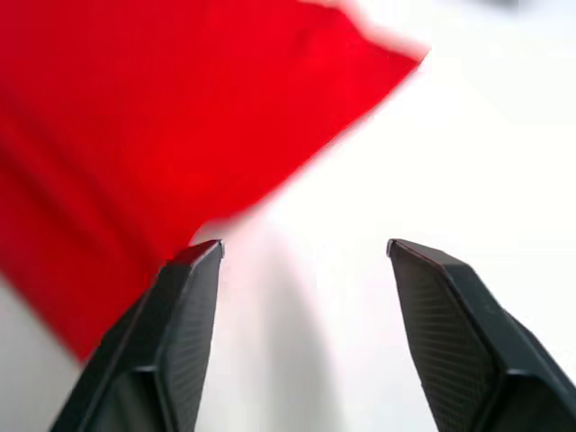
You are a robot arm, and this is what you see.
1. The surface at 275,281 is it farther from camera than the surface at 480,312? True or false?
True
2. i need the depth for the surface at 349,415
(in centimeters)
11.4 centimeters
3. Looking at this photo, is the surface at 356,46 or the surface at 184,260 farther from where the picture was taken?
The surface at 356,46
4. the depth at the surface at 98,211 (centimeters)?
14.3 centimeters
